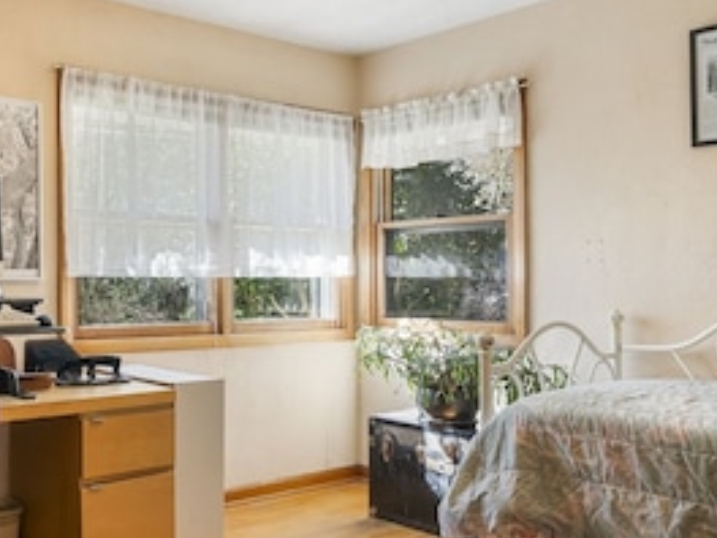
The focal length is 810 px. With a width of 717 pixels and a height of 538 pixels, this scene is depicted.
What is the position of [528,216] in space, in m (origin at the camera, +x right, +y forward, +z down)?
(0.76, 4.22, -0.25)

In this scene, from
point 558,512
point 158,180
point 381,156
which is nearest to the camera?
point 558,512

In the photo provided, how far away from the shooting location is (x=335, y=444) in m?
4.69

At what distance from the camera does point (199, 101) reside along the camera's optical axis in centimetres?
399

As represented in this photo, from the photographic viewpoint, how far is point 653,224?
12.7 ft

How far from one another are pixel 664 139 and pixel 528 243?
28.8 inches

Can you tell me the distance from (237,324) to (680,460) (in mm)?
2255

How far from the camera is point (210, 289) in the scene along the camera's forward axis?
13.6 ft

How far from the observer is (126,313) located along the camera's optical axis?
3.77 metres

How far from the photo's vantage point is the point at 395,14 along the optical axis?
422cm

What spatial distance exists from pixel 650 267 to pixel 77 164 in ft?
8.29

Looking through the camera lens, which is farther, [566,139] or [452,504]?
[566,139]

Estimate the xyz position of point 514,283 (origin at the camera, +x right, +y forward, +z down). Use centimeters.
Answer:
(71, 423, 8)

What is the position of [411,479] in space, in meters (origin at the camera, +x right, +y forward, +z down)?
(0.21, 3.91, 0.98)

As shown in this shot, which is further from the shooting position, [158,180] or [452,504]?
[158,180]

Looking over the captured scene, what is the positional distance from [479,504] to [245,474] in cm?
159

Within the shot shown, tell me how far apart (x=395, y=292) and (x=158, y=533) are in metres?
2.21

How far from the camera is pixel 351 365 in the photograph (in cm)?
479

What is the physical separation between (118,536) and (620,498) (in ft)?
5.43

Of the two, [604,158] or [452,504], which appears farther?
[604,158]

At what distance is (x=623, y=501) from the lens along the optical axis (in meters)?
2.71

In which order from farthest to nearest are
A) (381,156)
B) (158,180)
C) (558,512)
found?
(381,156), (158,180), (558,512)

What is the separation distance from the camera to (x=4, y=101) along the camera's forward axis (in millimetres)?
3217
